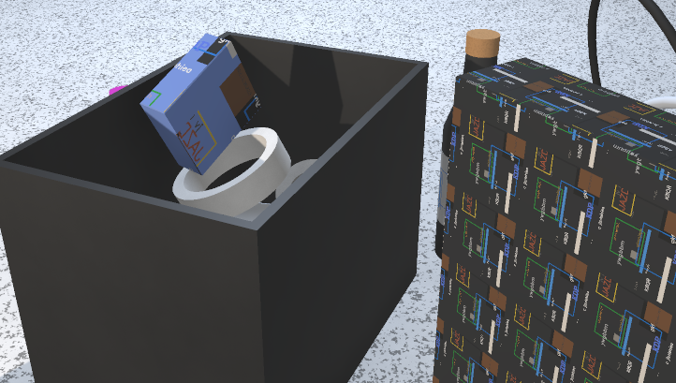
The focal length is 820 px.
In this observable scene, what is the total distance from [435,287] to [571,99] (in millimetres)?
379

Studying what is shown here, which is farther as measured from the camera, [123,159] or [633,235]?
[123,159]

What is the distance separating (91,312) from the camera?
0.55m

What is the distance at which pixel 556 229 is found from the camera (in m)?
0.43

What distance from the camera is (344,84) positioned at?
2.408ft

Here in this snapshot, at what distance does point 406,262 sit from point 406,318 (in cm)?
5.3

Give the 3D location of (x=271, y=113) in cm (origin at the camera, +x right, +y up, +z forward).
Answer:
(-6.3, 7.4, 78.1)

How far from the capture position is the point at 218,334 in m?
0.51

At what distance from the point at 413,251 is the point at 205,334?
305 mm

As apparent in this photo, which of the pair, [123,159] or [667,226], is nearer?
[667,226]

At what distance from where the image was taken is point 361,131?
0.58m

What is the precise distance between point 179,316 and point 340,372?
0.18m

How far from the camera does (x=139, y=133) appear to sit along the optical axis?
66.5 cm

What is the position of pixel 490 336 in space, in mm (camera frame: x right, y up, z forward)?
(95, -90, 509)

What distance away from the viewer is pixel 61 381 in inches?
23.81

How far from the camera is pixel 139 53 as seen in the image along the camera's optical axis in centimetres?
136.3

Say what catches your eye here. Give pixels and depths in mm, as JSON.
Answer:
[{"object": "box", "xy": [202, 103], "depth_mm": 645}]
